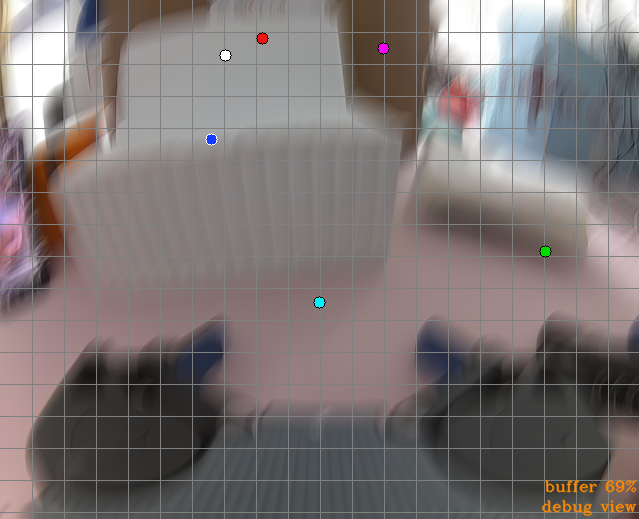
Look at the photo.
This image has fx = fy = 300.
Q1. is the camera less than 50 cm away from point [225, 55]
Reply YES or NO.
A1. YES.

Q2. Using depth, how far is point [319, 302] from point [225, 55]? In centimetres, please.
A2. 22.0 cm.

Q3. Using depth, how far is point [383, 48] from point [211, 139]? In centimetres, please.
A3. 23.9 cm.

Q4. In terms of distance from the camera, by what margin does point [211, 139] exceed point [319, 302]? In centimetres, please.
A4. 5.5 cm.

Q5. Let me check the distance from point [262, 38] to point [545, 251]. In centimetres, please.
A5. 31.6 cm.

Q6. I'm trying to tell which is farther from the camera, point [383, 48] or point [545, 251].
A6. Point [383, 48].

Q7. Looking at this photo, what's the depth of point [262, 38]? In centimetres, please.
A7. 20.6 cm.

